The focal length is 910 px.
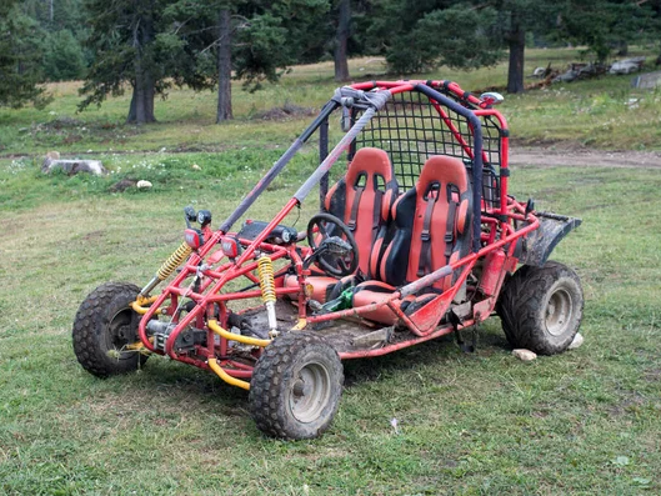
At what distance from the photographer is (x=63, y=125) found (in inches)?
1197

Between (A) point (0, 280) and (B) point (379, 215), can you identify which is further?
(A) point (0, 280)

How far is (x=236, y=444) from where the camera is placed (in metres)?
5.53

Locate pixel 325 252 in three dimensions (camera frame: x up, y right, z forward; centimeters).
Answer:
(-4, -4, 640)

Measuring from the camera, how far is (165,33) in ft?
95.0

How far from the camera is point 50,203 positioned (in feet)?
52.5

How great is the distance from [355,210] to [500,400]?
6.94 feet

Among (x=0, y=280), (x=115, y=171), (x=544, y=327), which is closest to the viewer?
(x=544, y=327)

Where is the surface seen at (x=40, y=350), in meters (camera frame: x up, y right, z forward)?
(-0.85, -2.41, 7.57)

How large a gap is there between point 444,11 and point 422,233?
2406 cm

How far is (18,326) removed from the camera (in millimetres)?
8525

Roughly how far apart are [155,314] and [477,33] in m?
26.6

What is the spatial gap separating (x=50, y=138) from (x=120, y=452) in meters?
23.6

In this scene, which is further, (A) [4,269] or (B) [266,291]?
(A) [4,269]

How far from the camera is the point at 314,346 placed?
18.5ft

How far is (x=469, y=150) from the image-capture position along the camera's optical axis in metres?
7.70

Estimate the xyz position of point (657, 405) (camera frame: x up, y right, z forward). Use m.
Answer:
(-1.05, 2.18, 6.13)

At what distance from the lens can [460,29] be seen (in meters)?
30.1

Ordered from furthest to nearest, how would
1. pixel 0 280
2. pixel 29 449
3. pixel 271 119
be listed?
pixel 271 119 > pixel 0 280 > pixel 29 449

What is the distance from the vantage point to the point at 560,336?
24.3ft

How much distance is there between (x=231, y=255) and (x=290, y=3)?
23.5m

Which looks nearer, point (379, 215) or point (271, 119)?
point (379, 215)

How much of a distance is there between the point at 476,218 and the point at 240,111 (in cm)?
2613
